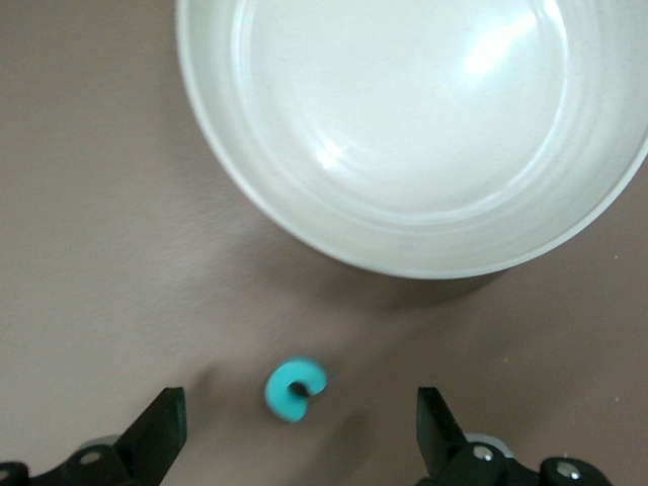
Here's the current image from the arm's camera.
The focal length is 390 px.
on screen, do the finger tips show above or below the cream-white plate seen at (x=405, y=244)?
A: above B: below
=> B
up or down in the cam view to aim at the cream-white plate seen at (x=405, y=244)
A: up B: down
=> A
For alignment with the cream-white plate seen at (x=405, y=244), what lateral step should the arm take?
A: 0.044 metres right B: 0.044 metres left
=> A
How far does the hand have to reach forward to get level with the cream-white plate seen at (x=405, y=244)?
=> 0.013 metres
